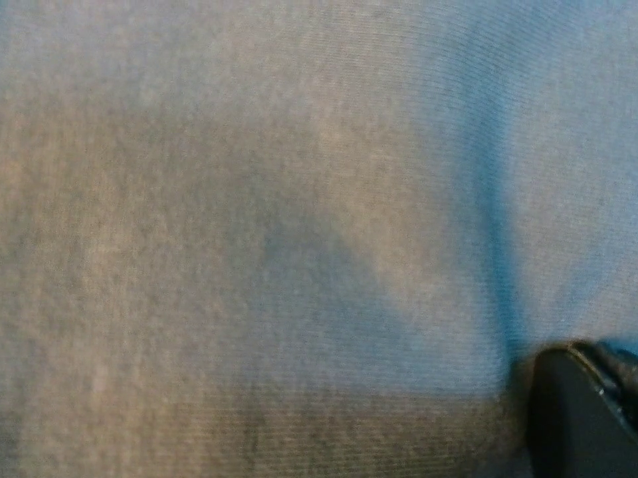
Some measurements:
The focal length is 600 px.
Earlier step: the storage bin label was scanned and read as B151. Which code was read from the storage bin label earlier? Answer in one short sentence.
The storage bin label was read as B151.

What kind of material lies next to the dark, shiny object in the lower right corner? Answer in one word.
Fabric

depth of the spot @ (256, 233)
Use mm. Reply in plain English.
Approximately 107 millimeters.

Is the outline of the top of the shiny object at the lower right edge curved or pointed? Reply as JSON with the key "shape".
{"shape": "curved"}

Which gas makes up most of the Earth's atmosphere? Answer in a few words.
Nitrogen gas

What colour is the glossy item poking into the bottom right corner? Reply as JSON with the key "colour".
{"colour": "black"}

